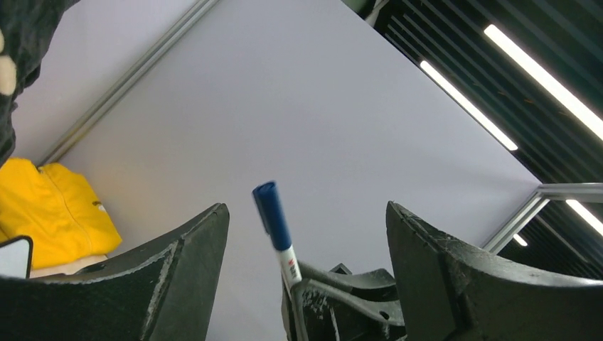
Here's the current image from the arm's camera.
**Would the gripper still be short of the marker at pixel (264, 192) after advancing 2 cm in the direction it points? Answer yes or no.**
No

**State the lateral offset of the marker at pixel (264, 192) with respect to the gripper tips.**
Left: 0.8 in

